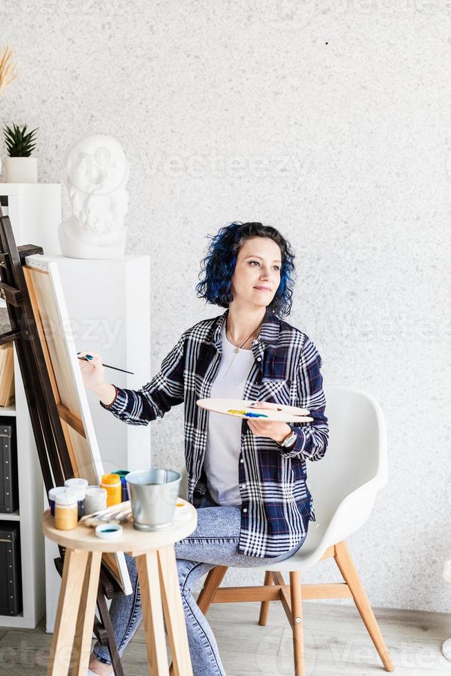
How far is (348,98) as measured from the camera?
2447 millimetres

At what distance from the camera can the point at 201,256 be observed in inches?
103

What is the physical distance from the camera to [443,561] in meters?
2.64

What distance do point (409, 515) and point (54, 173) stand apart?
1.81 m

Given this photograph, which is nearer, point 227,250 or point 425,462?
point 227,250

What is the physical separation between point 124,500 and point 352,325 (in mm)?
1199

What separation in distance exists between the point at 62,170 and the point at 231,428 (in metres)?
1.16

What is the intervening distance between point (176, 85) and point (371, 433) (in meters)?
1.38

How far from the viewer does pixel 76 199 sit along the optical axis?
222 centimetres

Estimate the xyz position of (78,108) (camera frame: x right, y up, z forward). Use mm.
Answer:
(-533, 830, 2594)

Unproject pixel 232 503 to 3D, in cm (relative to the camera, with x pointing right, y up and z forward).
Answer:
(2, -48, 209)

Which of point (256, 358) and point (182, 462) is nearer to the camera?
point (256, 358)

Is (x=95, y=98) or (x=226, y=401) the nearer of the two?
(x=226, y=401)

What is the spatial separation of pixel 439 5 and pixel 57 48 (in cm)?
133

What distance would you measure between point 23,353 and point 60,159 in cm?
117

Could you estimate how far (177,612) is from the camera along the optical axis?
1.47m

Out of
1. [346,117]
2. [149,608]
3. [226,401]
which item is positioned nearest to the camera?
[149,608]

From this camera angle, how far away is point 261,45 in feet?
8.07

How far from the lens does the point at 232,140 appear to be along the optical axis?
2518 millimetres

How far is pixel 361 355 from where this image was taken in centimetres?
257

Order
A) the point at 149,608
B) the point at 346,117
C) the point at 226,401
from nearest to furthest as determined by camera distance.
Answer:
1. the point at 149,608
2. the point at 226,401
3. the point at 346,117

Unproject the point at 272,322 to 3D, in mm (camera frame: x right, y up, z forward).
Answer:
(138, 46, 2125)

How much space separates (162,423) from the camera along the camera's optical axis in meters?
2.71
